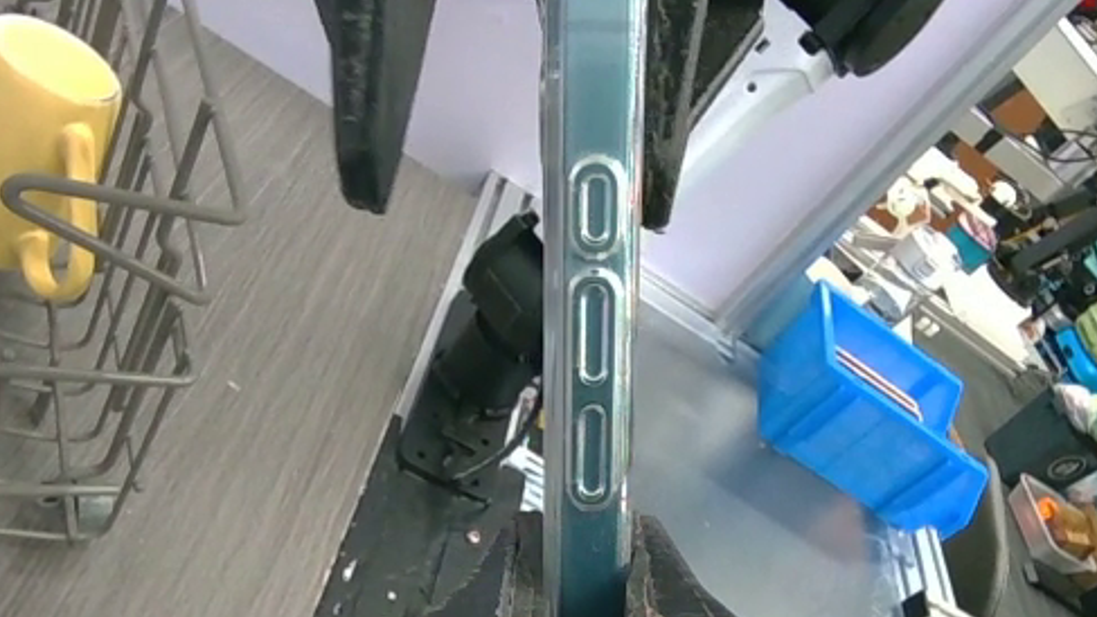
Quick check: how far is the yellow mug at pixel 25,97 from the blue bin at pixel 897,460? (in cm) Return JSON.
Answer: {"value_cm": 74}
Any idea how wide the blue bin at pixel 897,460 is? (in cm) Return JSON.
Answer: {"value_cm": 25}
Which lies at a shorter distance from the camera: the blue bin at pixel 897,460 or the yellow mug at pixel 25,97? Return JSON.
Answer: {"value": "yellow mug"}
